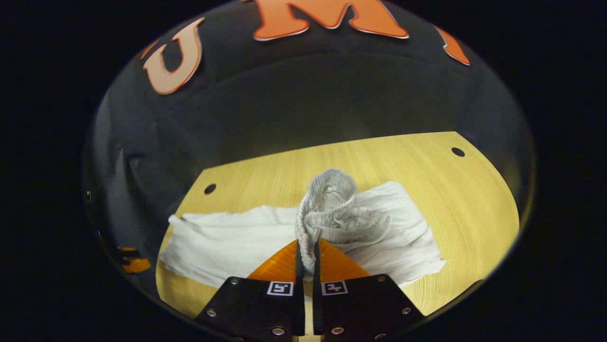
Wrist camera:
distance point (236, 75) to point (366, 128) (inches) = 17
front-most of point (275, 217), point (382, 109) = point (275, 217)
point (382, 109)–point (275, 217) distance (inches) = 17
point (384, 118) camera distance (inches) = 15
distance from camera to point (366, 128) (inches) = 17
